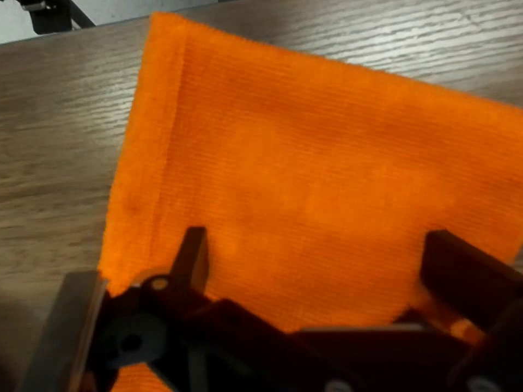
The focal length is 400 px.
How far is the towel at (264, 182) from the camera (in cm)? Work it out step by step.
Actual span ≈ 16.2 cm
Opposite edges: (122, 149), (522, 243)
Span in pixels = √((522 - 122)² + (243 - 149)²) = 411 px
Depth = focal length · actual span / span in pixels = 400 · 16.2 / 411 = 15.8 cm
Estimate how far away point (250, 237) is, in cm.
16.5
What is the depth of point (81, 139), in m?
0.18
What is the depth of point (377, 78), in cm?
15.1
